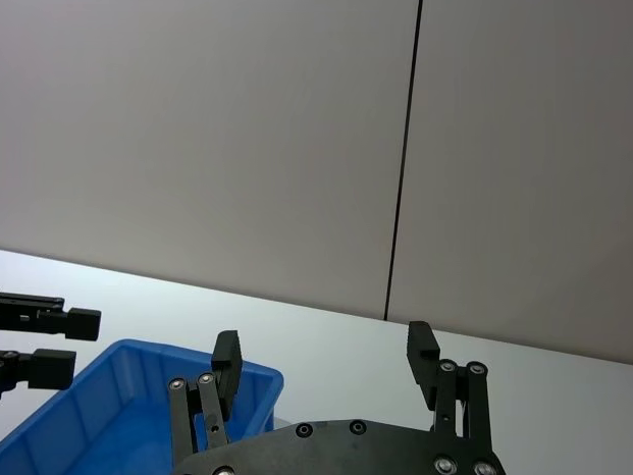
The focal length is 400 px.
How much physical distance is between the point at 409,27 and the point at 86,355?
0.541 meters

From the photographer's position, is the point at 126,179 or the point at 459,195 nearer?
the point at 459,195

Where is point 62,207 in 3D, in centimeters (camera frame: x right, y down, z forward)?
(-43.1, -5.1, 67.2)

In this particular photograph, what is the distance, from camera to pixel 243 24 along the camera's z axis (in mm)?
480

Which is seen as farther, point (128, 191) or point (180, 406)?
point (128, 191)

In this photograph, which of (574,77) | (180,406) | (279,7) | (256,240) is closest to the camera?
(180,406)

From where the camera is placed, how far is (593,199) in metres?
0.448

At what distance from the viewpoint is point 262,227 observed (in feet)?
1.903

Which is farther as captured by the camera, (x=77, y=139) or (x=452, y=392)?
(x=77, y=139)

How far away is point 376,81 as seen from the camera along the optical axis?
0.464 m

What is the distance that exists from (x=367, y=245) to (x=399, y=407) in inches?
8.21

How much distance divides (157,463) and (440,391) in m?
0.317

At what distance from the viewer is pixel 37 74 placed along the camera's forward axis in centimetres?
58.7

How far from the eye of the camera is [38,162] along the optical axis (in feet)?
2.134

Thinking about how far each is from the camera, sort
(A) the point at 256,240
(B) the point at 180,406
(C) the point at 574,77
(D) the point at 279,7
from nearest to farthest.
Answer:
(B) the point at 180,406 → (C) the point at 574,77 → (D) the point at 279,7 → (A) the point at 256,240

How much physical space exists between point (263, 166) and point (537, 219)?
34.7 cm

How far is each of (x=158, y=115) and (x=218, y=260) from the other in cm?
22.8

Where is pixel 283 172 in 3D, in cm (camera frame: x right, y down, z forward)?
(-4.4, -8.7, 53.8)

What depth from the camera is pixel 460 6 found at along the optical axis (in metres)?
0.415

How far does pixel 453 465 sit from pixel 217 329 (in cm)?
47.8

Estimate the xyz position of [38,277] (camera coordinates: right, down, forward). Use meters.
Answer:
(-0.461, 0.067, 0.654)

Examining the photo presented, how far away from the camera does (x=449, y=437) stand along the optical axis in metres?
0.109

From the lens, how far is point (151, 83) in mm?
541
